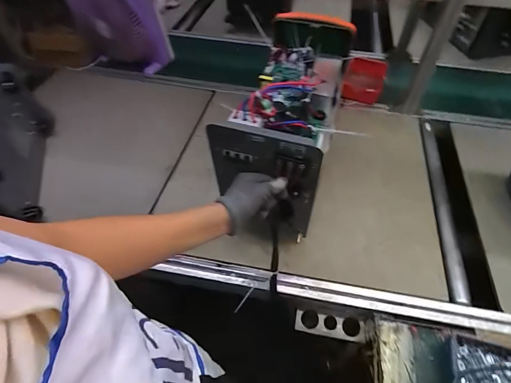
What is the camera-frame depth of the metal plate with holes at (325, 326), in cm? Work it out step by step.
Edges: (295, 319), (365, 331)
Physical span parallel to the image plane ≈ 15.4 cm
Apparent span = sqrt((365 - 295)^2 + (331 - 319)^2) = 71 px
Focal length ≈ 300 px
Depth = focal length * physical span / apparent span = 300 * 15.4 / 71 = 65.1 cm
